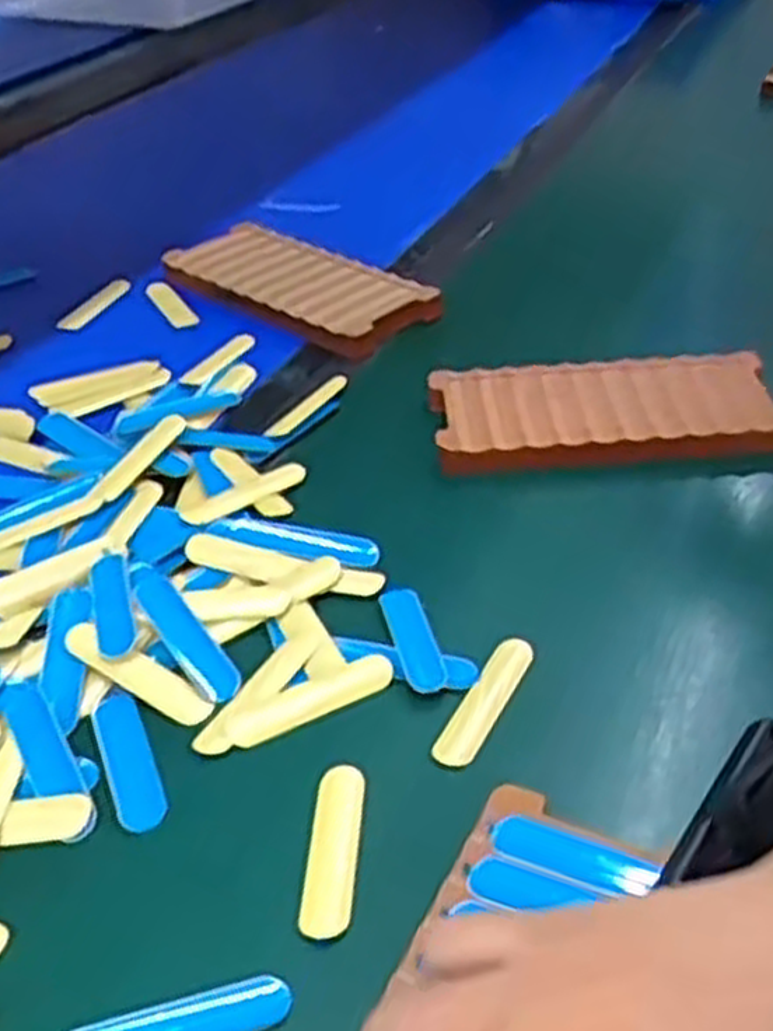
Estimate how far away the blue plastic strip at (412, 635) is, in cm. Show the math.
Edges: (397, 589), (431, 694)
Physical size ≈ 4.3 cm
Size in the image = √((431 - 397)² + (694 - 589)²) = 110 px
Focal length ≈ 1040 px
Distance from the camera = focal length × physical size / size in the image = 1040 × 4.3 / 110 = 40.7 cm
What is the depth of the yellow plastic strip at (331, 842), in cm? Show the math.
Edges: (346, 764), (320, 941)
Physical size ≈ 5.7 cm
Size in the image = √((346 - 320)² + (941 - 764)²) = 179 px
Distance from the camera = focal length × physical size / size in the image = 1040 × 5.7 / 179 = 33.1 cm
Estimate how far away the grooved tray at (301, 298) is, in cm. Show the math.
Edges: (166, 251), (399, 332)
Physical size ≈ 15.0 cm
Size in the image = √((399 - 166)² + (332 - 251)²) = 247 px
Distance from the camera = focal length × physical size / size in the image = 1040 × 15.0 / 247 = 63.2 cm
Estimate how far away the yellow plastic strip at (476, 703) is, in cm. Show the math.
Edges: (524, 640), (444, 767)
Physical size ≈ 5.5 cm
Size in the image = √((524 - 444)² + (767 - 640)²) = 150 px
Distance from the camera = focal length × physical size / size in the image = 1040 × 5.5 / 150 = 38.1 cm
